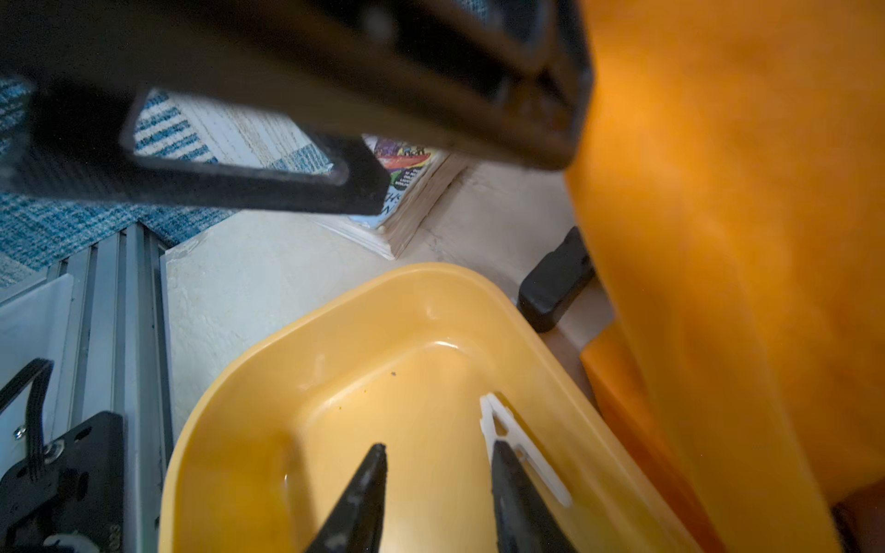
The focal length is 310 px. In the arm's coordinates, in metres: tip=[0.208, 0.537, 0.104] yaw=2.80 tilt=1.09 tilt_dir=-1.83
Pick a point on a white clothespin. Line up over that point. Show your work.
White clothespin: pixel (548, 473)
Where the gripper would land: (463, 478)
Offset right in the image ≈ 0.043 m
Offset up in the image ≈ 0.001 m
Image right, in the arm's axes = (cos(yaw), sin(yaw)) = (cos(2.80), sin(2.80)) = (-0.942, 0.335)
Image up, in the arm's axes = (-sin(yaw), cos(yaw)) = (-0.335, -0.942)
Move = offset right × image right + offset up × image up = 0.043 × (-0.942, 0.335) + 0.001 × (-0.335, -0.942) = (-0.041, 0.013) m
New position = tip + move = (0.208, 0.537) + (-0.041, 0.013) = (0.167, 0.550) m
Length of the move = √((-0.041)² + 0.013²) = 0.043 m
Lined up before moving (within 0.02 m)? 0.043 ≥ 0.02, so no
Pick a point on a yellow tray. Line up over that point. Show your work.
Yellow tray: pixel (336, 307)
Where the gripper would land: (463, 478)
Offset right in the image ≈ -0.063 m
Offset up in the image ≈ 0.071 m
Image right, in the arm's axes = (cos(yaw), sin(yaw)) = (cos(2.80), sin(2.80)) = (-0.942, 0.335)
Image up, in the arm's axes = (-sin(yaw), cos(yaw)) = (-0.335, -0.942)
Move = offset right × image right + offset up × image up = -0.063 × (-0.942, 0.335) + 0.071 × (-0.335, -0.942) = (0.036, -0.088) m
New position = tip + move = (0.208, 0.537) + (0.036, -0.088) = (0.244, 0.449) m
Length of the move = √(0.036² + (-0.088)²) = 0.095 m
Lined up before moving (within 0.02 m)? 0.095 ≥ 0.02, so no
